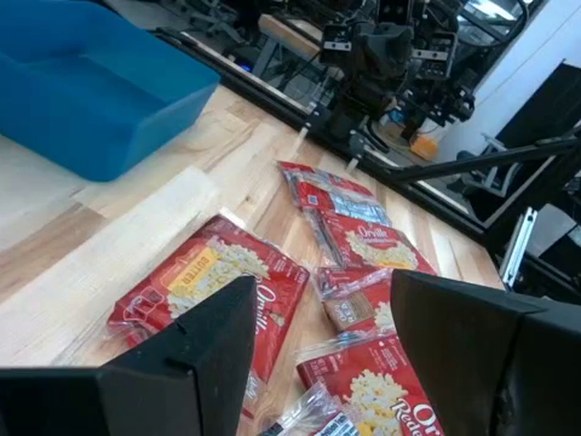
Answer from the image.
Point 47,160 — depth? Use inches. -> 12.4 in
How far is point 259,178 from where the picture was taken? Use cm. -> 48.2 cm
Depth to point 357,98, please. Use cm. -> 65.3 cm
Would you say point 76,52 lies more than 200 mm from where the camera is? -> yep
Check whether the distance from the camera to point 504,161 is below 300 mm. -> nope
